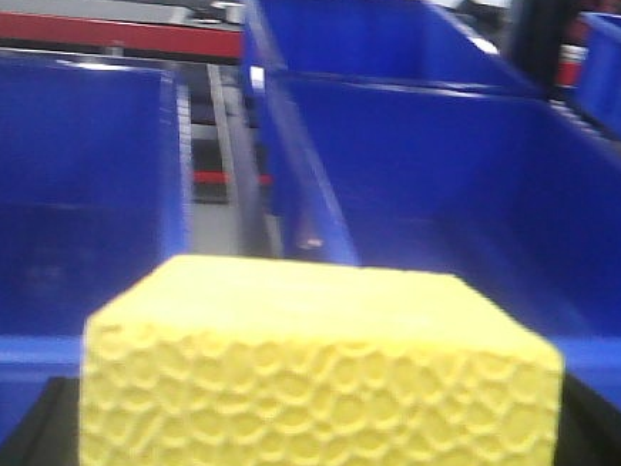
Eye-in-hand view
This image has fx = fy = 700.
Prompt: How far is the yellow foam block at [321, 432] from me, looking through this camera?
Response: Roughly 3.1 in.

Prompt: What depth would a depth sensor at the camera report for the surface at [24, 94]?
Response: Roughly 30.6 in.

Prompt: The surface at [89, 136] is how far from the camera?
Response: Roughly 31.5 in.

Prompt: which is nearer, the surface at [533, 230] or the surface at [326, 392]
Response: The surface at [326, 392].

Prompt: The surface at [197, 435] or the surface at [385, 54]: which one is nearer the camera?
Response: The surface at [197, 435].

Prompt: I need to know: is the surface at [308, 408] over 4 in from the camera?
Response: No.

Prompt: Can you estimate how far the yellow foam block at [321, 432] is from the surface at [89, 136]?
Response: Roughly 30.5 in.

